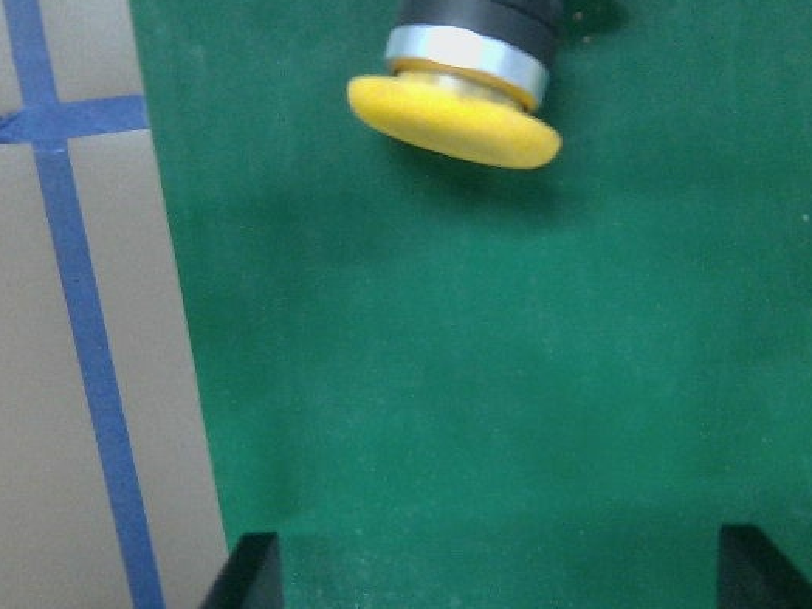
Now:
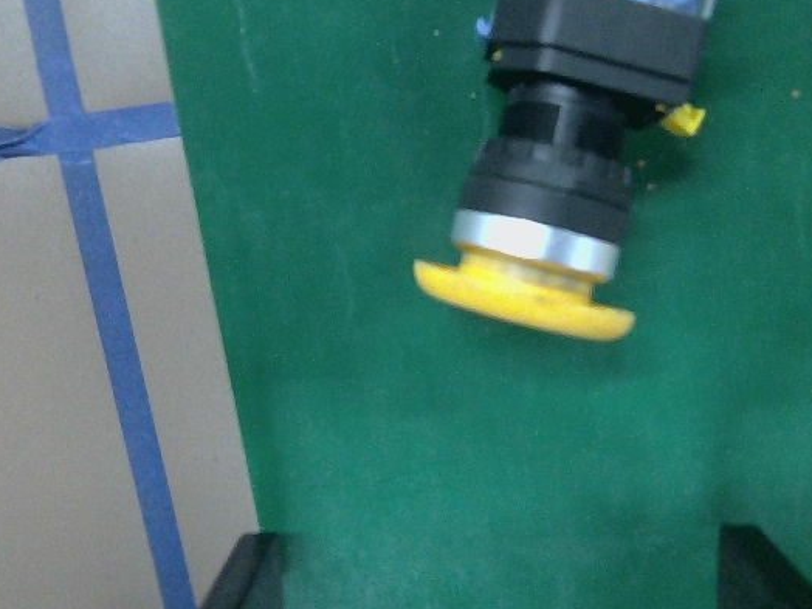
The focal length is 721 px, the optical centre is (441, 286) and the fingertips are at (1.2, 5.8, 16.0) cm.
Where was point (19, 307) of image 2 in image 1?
out of view
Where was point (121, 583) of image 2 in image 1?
[96, 595]
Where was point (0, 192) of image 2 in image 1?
out of view
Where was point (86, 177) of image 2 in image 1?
[59, 165]
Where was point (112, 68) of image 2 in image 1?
[87, 59]
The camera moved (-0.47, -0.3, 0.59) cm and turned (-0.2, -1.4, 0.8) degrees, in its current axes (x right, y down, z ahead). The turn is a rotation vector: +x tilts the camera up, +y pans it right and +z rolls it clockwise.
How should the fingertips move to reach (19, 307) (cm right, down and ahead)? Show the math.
Match in image 1: out of view, so can't triangulate
Estimated depth ≈ 21.3 cm
Right of the camera = (x - centre x) × depth / focal length = (19 - 441) × 21.3 / 721 = -12.5 cm
Down from the camera = (y - centre y) × depth / focal length = (307 - 286) × 21.3 / 721 = 0.6 cm
Offset = (right, down, depth) - fingertips = (-12.5, 0.6, 21.3) - (1.2, 5.8, 16.0) = (-13.7, -5.2, 5.3) cm
If I closed now, would that point be between the fingertips? no
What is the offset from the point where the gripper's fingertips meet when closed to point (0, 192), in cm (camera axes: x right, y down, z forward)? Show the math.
Match in image 1: out of view, so can't triangulate
Estimated depth ≈ 20.8 cm
Right of the camera = (x - centre x) × depth / focal length = (0 - 441) × 20.8 / 721 = -12.7 cm
Down from the camera = (y - centre y) × depth / focal length = (192 - 286) × 20.8 / 721 = -2.7 cm
Offset = (right, down, depth) - fingertips = (-12.7, -2.7, 20.8) - (1.2, 5.8, 16.0) = (-13.9, -8.5, 4.8) cm
If I closed now, would that point be between the fingertips? no
